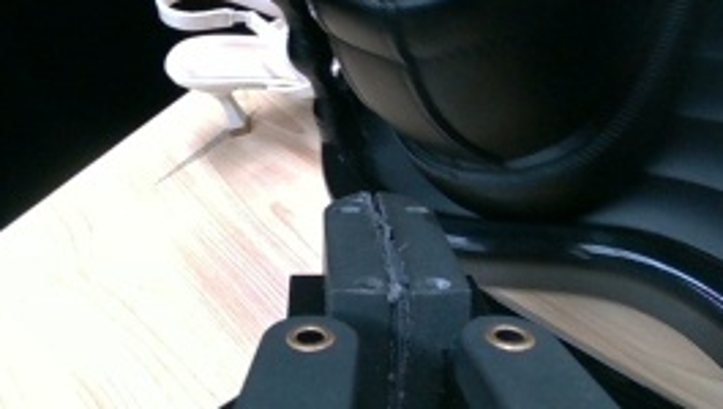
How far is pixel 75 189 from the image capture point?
1.409 feet

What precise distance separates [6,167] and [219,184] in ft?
2.45

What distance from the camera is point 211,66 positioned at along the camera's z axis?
0.37 metres

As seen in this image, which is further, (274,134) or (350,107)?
(274,134)

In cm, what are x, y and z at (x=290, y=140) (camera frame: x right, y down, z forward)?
(-4.9, -4.3, 40.2)

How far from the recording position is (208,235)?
1.191ft

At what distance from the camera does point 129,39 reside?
1.03 meters

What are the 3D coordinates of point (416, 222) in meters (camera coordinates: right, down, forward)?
(0.009, 0.003, 0.102)

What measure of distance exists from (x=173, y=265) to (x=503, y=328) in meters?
0.31

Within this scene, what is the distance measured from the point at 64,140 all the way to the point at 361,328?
3.513ft

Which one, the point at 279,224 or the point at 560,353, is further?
the point at 279,224

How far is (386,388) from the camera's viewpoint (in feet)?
0.28

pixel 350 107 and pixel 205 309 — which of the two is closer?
pixel 350 107

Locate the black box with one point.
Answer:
(705, 159)

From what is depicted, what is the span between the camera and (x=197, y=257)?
35.4 centimetres

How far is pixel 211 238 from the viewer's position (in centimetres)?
36.1

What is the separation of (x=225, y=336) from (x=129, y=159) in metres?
0.19

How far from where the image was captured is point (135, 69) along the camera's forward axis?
3.454ft
